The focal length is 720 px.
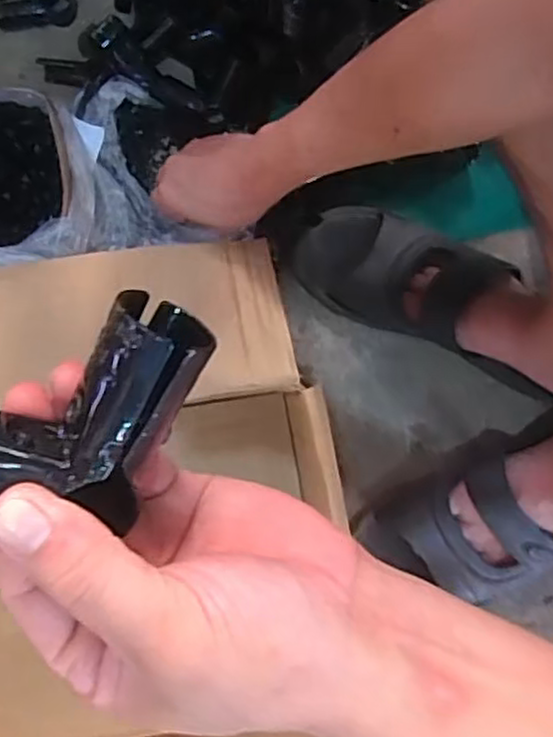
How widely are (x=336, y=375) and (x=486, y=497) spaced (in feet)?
0.53

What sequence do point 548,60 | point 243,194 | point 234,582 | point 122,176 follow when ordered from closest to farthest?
point 234,582, point 548,60, point 243,194, point 122,176

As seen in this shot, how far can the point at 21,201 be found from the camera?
2.129 ft

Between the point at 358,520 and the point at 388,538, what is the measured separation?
0.04 meters

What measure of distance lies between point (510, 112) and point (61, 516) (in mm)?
322

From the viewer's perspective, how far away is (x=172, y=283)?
577 millimetres

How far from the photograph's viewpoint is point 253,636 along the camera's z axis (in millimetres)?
231

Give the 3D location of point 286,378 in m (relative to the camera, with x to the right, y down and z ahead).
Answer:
(0.005, 0.004, 0.560)

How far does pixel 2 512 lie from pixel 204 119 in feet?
1.83

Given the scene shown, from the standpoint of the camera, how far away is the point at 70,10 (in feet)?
2.21

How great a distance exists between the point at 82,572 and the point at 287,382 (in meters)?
0.35

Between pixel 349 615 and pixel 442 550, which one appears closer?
pixel 349 615

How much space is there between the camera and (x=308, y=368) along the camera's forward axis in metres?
0.70

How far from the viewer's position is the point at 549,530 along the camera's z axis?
2.161 feet

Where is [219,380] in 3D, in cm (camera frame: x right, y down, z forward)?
(-4.6, 0.6, 55.9)

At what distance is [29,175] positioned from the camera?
25.52 inches

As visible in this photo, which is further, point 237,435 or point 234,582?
point 237,435

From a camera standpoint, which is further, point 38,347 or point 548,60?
point 38,347

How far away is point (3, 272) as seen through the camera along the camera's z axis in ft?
1.86

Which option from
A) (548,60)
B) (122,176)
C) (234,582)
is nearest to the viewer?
(234,582)

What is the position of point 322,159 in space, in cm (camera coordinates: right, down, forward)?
(3.1, -14.6, 48.7)

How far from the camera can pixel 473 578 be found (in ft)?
2.19

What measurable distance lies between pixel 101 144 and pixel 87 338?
0.20 m
